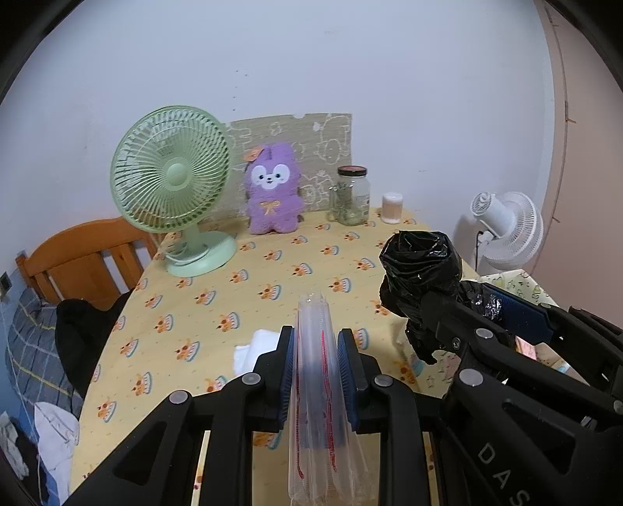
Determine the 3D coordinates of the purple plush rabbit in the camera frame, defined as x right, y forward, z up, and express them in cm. [-9.8, 51.5, 21.5]
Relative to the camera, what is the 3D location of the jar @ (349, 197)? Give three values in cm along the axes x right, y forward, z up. [8.3, 54.4, 17.7]
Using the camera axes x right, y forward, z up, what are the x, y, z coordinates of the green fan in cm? [-21.4, 28.6, 15.3]
